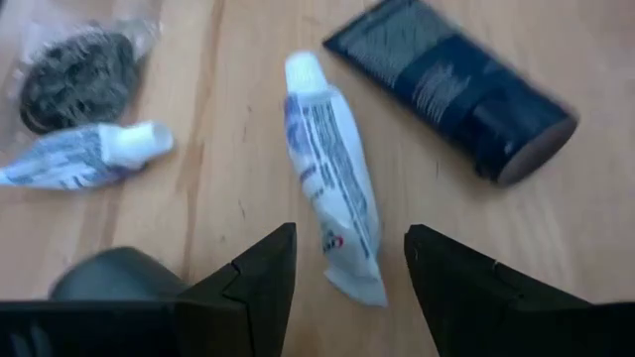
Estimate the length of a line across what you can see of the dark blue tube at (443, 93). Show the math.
True span ≈ 2.9 cm
Opposite edges: (422, 119), (481, 47)
Span in pixels = √((481 − 422)² + (119 − 47)²) = 93 px
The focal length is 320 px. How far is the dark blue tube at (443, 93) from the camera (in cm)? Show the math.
Depth = focal length × true span / span in pixels = 320 × 2.9 / 93 = 10.0 cm
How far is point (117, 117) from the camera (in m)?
0.180
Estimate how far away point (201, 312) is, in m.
0.040
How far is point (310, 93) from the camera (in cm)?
11.9
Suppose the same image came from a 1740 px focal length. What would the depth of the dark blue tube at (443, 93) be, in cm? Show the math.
Depth = focal length × true span / span in pixels = 1740 × 2.9 / 93 = 54.3 cm
